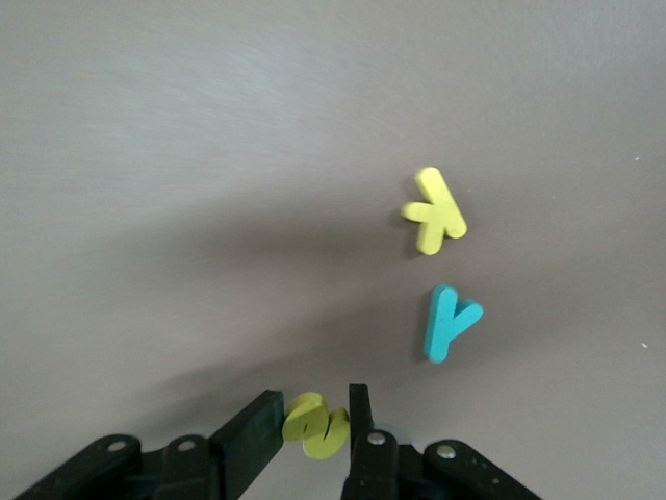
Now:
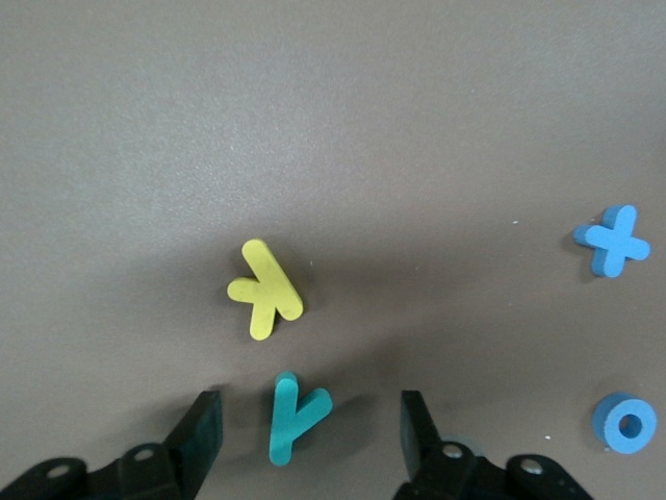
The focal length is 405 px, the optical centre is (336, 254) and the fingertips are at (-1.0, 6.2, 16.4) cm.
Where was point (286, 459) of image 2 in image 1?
[443, 357]
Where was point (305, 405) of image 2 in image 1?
[460, 312]
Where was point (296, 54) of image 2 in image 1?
out of view
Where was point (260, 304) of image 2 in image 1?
[433, 223]
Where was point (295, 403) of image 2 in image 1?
[453, 309]
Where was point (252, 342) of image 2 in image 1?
[419, 256]
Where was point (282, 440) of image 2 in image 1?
[441, 339]
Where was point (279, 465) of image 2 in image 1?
[436, 361]
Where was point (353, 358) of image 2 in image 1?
[498, 274]
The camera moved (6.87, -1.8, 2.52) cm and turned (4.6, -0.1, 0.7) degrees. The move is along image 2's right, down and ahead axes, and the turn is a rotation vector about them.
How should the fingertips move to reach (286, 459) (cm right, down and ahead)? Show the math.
Same point in image 1: (443, 357)
Lens distortion: small
Without the rotation = (443, 357) rotated by (-4.6, 0.1, -0.7) degrees = (448, 391)
Shift in x = 448 - 286 = 162 px
Pixels from centre = 448 - 336 = 112 px
Depth = (focal length × move right - pixels from centre × move ahead) / shift = (405 × 6.87 - 112 × 2.52) / 162 = (2782.35 - 282.24) / 162 = 2500.11 / 162 = 15.4 cm
Right of the camera = (x - centre x) × depth / focal length = (286 - 336) × 15.4 / 405 = -1.9 cm
Down from the camera = (y - centre y) × depth / focal length = (459 - 254) × 15.4 / 405 = 7.8 cm
Offset = (right, down, depth) - fingertips = (-1.9, 7.8, 15.4) - (-1.0, 6.2, 16.4) = (-0.9, 1.6, -1.0) cm
Between the fingers? maybe
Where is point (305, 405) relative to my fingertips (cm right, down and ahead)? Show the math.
Same point in image 1: (460, 312)
Lens distortion: small
Without the rotation = (460, 312) rotated by (-4.6, 0.1, -0.7) degrees = (464, 344)
Shift in x = 464 - 305 = 159 px
Pixels from centre = 464 - 336 = 128 px
Depth = (focal length × move right - pixels from centre × move ahead) / shift = (405 × 6.87 - 128 × 2.52) / 159 = (2782.35 - 322.56) / 159 = 2459.79 / 159 = 15.5 cm
Right of the camera = (x - centre x) × depth / focal length = (305 - 336) × 15.5 / 405 = -1.2 cm
Down from the camera = (y - centre y) × depth / focal length = (405 - 254) × 15.5 / 405 = 5.8 cm
Offset = (right, down, depth) - fingertips = (-1.2, 5.8, 15.5) - (-1.0, 6.2, 16.4) = (-0.2, -0.4, -0.9) cm
Between the fingers? yes
